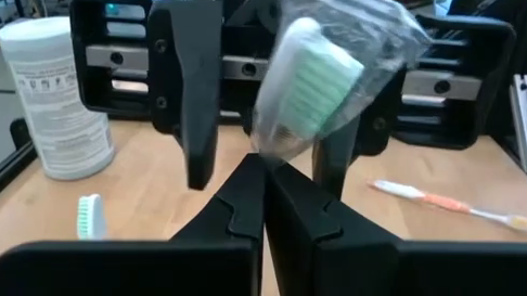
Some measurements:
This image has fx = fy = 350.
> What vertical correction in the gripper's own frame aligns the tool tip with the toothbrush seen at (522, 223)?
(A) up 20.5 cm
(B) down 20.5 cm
(B)
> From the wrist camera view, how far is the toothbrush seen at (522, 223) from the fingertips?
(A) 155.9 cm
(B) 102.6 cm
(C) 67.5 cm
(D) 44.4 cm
(D)
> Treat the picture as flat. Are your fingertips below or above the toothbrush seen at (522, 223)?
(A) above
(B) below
(A)
